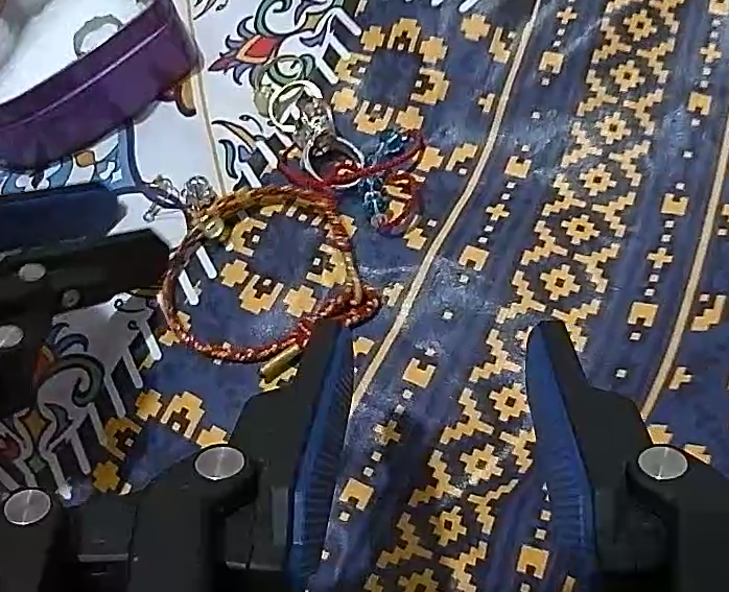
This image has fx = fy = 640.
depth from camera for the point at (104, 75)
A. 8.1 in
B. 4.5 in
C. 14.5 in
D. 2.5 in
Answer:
A.
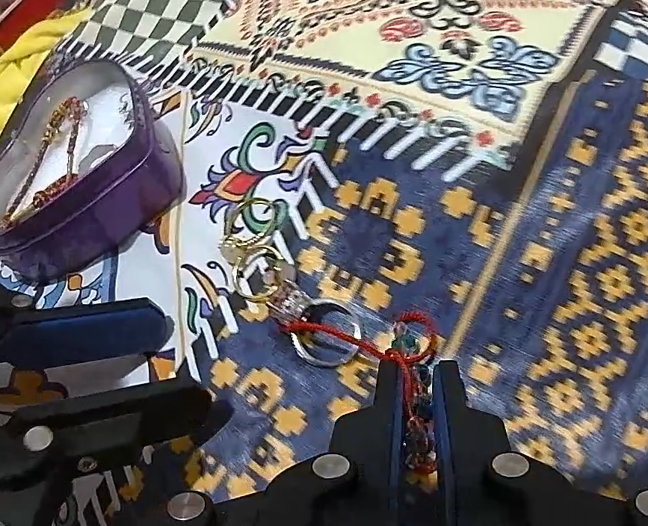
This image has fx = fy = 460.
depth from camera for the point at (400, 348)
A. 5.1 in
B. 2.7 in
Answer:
A.
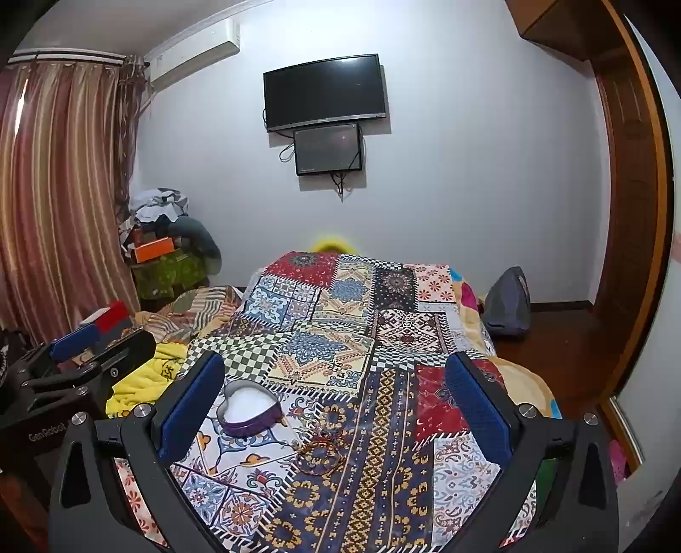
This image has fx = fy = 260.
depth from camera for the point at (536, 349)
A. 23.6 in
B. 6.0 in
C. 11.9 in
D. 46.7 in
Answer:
D.
